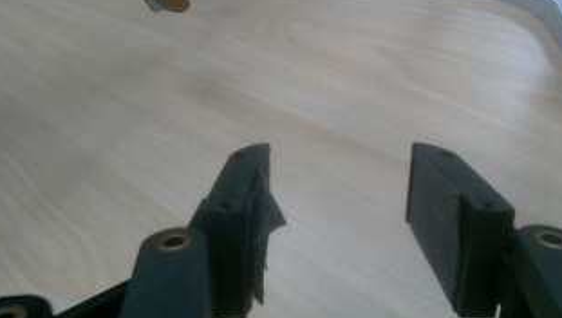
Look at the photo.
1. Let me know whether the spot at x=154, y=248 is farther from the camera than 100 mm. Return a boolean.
false
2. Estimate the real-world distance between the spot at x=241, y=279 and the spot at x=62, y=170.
194 mm
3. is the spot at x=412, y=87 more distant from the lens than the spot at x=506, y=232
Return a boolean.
true
